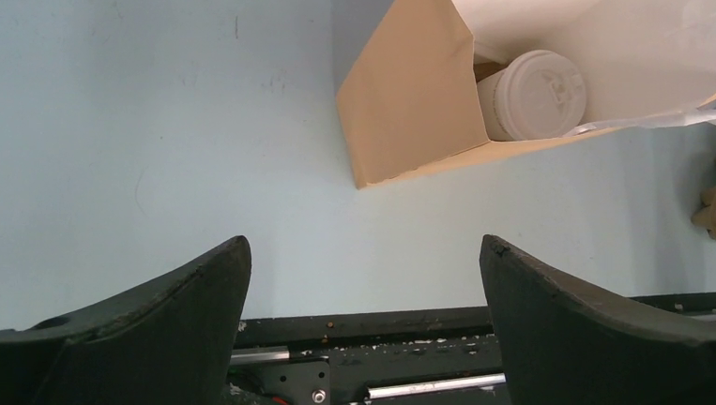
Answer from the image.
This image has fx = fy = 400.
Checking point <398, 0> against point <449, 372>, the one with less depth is point <398, 0>.
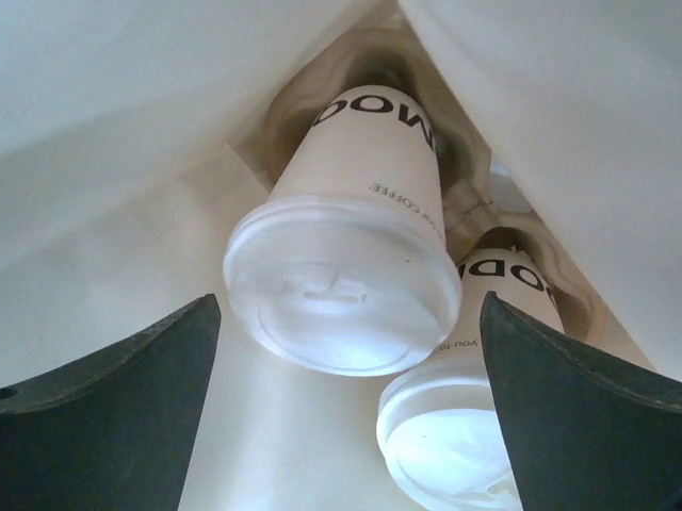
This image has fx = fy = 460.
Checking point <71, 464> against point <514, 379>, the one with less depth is point <71, 464>.
